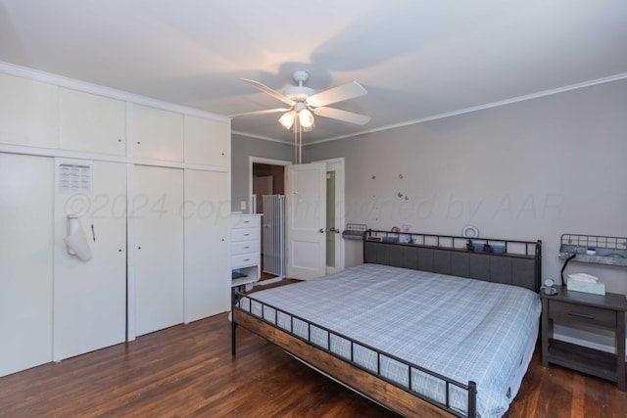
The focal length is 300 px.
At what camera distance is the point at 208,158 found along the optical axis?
3715 millimetres

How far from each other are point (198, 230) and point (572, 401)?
378 centimetres

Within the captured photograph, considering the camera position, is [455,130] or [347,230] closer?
[455,130]

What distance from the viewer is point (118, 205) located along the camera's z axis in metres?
3.02

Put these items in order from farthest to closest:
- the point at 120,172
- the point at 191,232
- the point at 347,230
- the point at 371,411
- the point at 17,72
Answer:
the point at 347,230 → the point at 191,232 → the point at 120,172 → the point at 17,72 → the point at 371,411

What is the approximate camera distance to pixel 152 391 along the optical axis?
2252mm

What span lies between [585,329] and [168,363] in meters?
3.86

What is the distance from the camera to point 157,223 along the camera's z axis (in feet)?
10.8

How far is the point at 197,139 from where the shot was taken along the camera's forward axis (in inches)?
142

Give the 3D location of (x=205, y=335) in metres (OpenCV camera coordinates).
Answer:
(-1.17, 1.37, 3.21)

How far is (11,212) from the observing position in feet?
8.11

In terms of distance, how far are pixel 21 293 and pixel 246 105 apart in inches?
106

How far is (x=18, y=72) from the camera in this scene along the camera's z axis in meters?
2.45

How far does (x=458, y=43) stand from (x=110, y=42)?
96.2 inches

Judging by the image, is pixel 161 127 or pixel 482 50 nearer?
pixel 482 50

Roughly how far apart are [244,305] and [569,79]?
142 inches

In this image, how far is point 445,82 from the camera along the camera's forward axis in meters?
2.75

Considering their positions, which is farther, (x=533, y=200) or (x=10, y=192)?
(x=533, y=200)

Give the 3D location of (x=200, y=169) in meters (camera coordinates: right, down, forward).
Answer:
(-1.39, -0.48, 3.64)

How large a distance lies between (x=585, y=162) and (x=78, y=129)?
15.7 feet

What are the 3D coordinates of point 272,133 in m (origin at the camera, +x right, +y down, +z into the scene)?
(-0.65, -1.21, 4.76)

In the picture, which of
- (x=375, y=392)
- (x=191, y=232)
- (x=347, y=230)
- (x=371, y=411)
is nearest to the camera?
(x=375, y=392)

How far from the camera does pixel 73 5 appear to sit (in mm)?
1703
